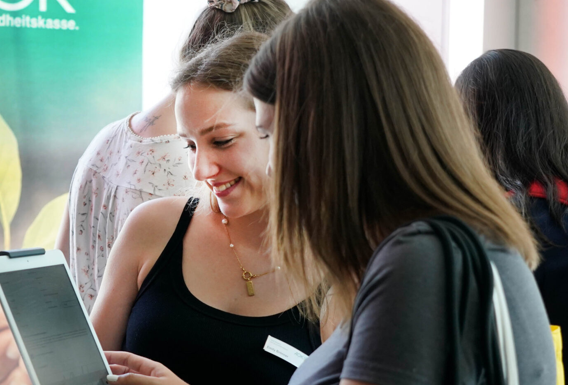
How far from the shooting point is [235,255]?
1867 millimetres

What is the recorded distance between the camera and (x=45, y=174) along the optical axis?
3357 millimetres

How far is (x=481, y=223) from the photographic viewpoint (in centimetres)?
104

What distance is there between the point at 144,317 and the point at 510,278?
952 mm

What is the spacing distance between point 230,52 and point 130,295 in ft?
1.85

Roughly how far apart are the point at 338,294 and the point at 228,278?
0.71m

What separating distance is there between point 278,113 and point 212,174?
0.70 m

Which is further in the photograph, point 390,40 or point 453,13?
point 453,13

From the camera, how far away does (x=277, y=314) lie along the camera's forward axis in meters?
1.77

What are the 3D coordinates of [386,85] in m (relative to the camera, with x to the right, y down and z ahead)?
(0.12, -0.13, 1.09)

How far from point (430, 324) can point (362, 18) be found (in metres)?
0.40

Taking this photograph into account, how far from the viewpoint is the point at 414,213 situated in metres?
1.05

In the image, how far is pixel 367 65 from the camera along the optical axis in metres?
1.09

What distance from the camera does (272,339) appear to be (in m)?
1.72

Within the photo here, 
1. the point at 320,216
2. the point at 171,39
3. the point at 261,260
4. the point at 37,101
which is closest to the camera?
the point at 320,216

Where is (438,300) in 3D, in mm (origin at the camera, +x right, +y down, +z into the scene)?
(165, 116, 945)

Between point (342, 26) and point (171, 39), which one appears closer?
point (342, 26)

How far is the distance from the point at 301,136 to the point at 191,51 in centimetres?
115

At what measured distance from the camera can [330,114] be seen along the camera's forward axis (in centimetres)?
108

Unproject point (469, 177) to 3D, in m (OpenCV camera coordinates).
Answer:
(0.23, -0.02, 1.10)

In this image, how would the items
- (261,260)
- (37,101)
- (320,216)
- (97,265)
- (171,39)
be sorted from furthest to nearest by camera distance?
(171,39) > (37,101) > (97,265) > (261,260) > (320,216)

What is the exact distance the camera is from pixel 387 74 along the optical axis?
43.3 inches

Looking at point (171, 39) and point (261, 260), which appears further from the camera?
point (171, 39)
